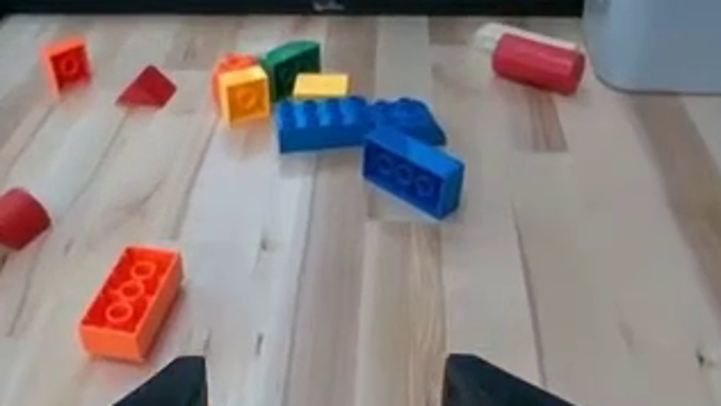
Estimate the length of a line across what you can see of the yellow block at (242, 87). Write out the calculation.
True size ≈ 3.9 cm
Edges: (240, 68), (248, 122)
Size in the image = √((248 − 240)² + (122 − 68)²) = 55 px
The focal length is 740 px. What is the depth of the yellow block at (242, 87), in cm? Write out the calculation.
Distance = focal length × true size / size in the image = 740 × 3.9 / 55 = 52.5 cm
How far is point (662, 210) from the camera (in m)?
0.440
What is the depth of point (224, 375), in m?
0.365
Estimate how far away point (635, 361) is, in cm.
35.5
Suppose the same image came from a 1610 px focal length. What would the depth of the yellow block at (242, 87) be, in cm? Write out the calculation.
Distance = focal length × true size / size in the image = 1610 × 3.9 / 55 = 114.2 cm
